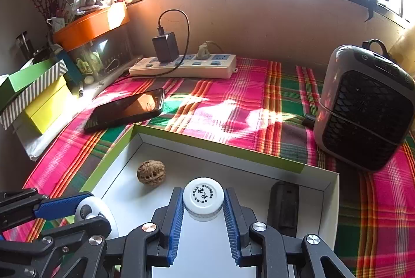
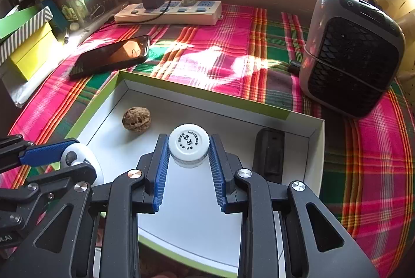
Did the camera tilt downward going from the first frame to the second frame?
yes
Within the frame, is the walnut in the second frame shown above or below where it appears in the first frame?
above
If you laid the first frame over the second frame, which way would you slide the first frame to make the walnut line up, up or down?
up
